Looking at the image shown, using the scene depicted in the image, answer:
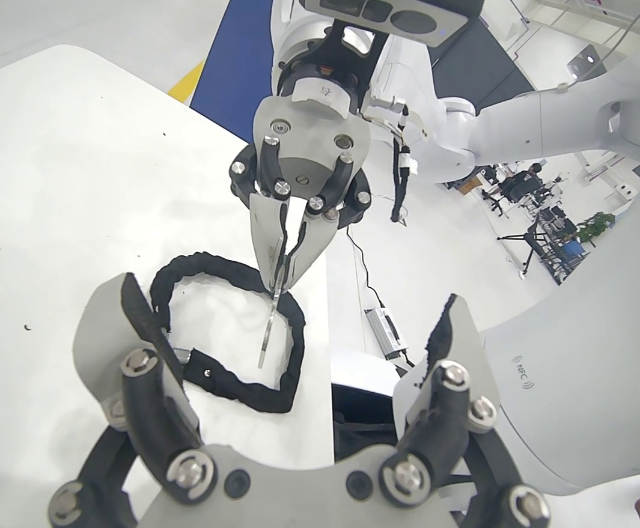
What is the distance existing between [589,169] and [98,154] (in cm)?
718.2

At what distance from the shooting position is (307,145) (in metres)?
0.170

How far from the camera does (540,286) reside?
4.217m

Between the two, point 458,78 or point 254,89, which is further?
point 458,78

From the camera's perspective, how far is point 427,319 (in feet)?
6.381

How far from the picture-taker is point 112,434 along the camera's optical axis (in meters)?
0.068

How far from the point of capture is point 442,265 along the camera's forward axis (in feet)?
8.682

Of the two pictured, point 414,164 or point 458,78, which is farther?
point 458,78

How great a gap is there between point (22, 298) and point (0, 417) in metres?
0.107

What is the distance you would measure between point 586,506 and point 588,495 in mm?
139

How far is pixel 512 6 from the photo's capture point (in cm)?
574.3

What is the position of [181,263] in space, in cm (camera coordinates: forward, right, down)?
(34.6, -17.2, -0.1)

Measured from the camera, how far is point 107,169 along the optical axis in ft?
1.248

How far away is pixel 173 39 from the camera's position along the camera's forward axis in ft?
6.785

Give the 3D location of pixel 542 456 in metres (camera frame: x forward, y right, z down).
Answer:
(0.296, 0.242, 0.208)

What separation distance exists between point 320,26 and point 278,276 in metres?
0.175

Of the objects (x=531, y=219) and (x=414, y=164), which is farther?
(x=531, y=219)

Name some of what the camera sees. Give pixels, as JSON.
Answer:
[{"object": "black fabric-covered chain lock", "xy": [287, 375]}, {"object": "key", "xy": [268, 327]}]
